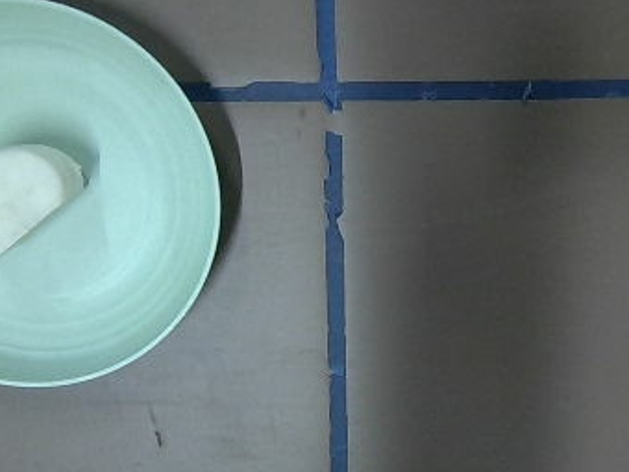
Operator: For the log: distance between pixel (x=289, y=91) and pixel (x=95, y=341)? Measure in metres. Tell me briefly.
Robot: About 0.174 m.
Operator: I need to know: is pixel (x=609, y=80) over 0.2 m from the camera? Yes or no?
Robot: Yes.
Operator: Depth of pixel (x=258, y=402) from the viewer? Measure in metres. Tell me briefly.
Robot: 0.497 m or so.
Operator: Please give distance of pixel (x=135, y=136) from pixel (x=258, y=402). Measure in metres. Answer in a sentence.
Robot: That's roughly 0.163 m.
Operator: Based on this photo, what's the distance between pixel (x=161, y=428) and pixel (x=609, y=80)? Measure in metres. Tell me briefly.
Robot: Best guess: 0.319 m.
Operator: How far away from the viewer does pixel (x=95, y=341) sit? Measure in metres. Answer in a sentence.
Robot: I'd say 0.487 m.
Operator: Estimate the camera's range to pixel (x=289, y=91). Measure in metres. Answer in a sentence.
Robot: The depth is 0.464 m.
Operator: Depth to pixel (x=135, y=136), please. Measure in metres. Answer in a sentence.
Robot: Pixel (x=135, y=136) sits about 0.469 m away.
